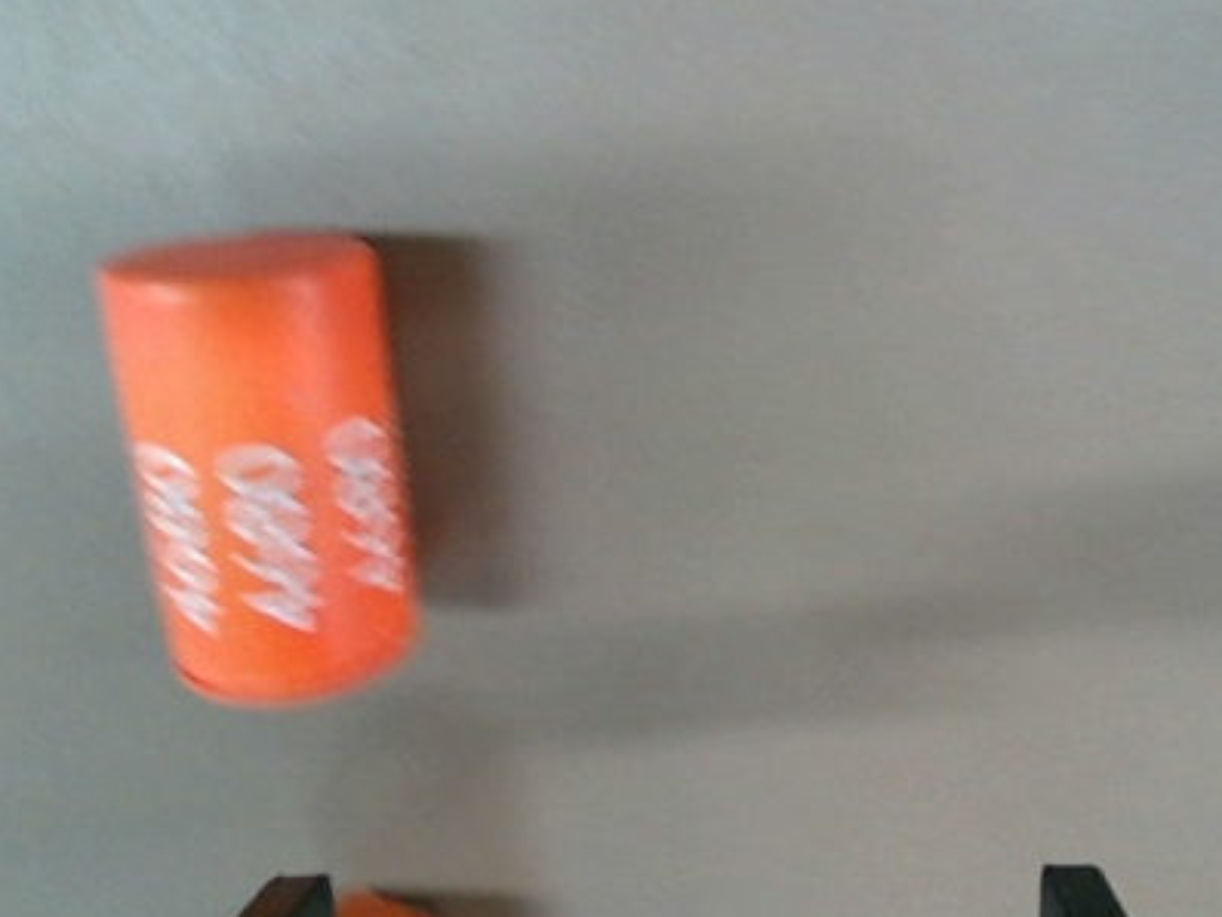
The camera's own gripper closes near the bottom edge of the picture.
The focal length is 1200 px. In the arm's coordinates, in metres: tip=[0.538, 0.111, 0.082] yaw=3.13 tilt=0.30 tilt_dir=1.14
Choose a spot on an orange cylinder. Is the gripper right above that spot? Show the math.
Orange cylinder: at (250, 349)
Where the gripper would land: (773, 589)
Offset right in the image ≈ -0.085 m
Offset up in the image ≈ 0.062 m
Image right, in the arm's axes = (cos(yaw), sin(yaw)) = (cos(3.13), sin(3.13)) = (-1.000, 0.012)
Image up, in the arm's axes = (-sin(yaw), cos(yaw)) = (-0.012, -1.000)
Move = offset right · image right + offset up · image up = -0.085 · (-1.000, 0.012) + 0.062 · (-0.012, -1.000) = (0.084, -0.063) m
Goal = tip + move = (0.538, 0.111) + (0.084, -0.063) = (0.622, 0.048) m
Length of the move = √(0.084² + (-0.063)²) = 0.105 m
Lined up (within 0.02 m)? 0.105 ≥ 0.02, so no
